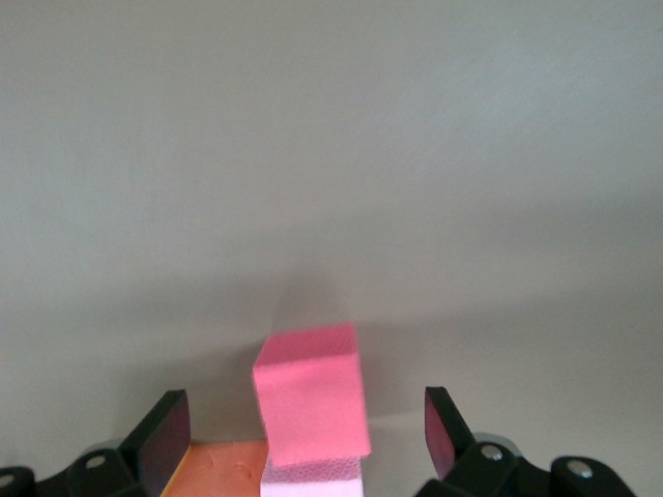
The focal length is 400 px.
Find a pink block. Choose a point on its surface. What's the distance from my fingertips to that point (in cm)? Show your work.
Where the fingertips would meet: at (307, 396), depth ~ 16.4 cm
Pink block: at (307, 373), depth ~ 21.5 cm
Forward = object depth - fingertip depth = 21.5 - 16.4 = 5.1 cm
Right of the fingertips ~ -0.4 cm
Down from the fingertips ~ 0.6 cm
Total distance = sqrt(forward**2 + right**2 + down**2) = sqrt(5.1**2 + (-0.4)**2 + 0.6**2) = 5.2 cm
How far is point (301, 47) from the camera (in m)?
0.250
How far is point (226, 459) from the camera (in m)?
0.275
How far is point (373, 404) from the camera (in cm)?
28.1
